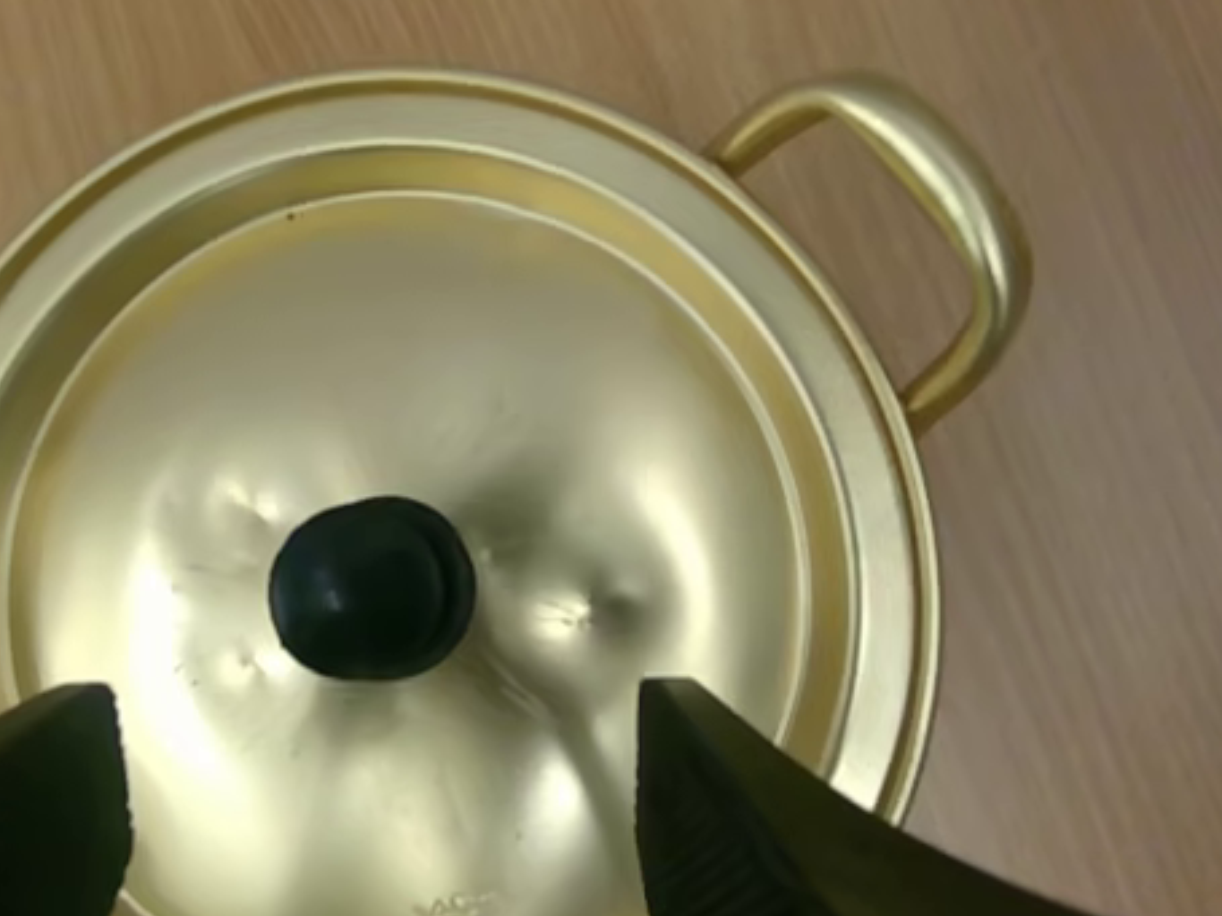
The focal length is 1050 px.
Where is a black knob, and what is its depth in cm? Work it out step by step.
Pixel: (371, 586)
Endpoints: (269, 589), (476, 589)
Span in pixels = 476 - 269 = 207 px
True span: about 3.0 cm
Depth = focal length * true span / span in pixels = 1050 * 3.0 / 207 = 15.2 cm
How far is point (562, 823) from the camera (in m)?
0.16
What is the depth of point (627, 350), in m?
0.17
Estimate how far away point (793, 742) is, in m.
0.16
